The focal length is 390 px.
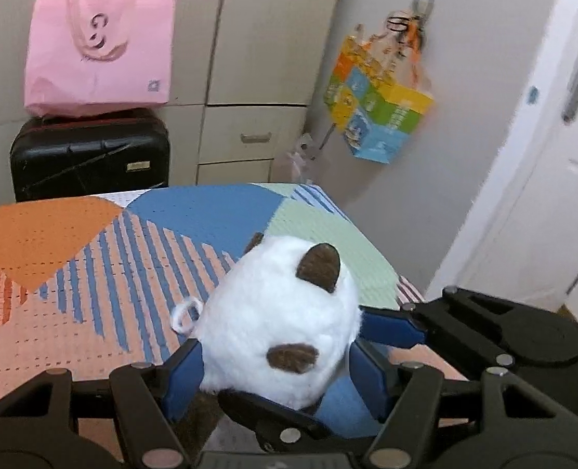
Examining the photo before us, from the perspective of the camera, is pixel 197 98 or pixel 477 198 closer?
pixel 477 198

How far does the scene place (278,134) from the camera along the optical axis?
1.19 m

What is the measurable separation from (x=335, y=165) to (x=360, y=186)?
13.3cm

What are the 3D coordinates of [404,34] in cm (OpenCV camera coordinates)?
(25.6, -44.2, 74.8)

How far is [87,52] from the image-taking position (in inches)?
25.49

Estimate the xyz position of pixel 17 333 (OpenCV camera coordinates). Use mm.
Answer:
(-168, 60, 192)

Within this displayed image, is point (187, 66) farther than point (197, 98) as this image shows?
No

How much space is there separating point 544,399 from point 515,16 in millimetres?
741

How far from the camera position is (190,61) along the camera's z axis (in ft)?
2.93

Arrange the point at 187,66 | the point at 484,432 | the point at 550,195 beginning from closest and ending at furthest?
1. the point at 484,432
2. the point at 550,195
3. the point at 187,66

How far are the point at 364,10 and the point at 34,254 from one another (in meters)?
1.00

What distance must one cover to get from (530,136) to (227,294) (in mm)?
730

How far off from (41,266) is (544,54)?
776mm

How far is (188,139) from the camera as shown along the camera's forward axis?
103.2 centimetres

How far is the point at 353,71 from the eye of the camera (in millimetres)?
827

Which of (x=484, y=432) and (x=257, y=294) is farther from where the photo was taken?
(x=257, y=294)

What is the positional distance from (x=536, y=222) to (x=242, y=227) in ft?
2.70

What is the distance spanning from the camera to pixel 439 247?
79.3 centimetres

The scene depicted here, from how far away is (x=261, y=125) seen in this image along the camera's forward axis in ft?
3.70

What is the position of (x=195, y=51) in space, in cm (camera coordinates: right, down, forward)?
(-22.9, -46.5, 88.2)

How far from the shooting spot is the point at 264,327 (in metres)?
0.14

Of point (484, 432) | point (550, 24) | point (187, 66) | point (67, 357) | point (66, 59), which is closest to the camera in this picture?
point (484, 432)

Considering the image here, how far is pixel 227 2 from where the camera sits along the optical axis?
0.84 meters
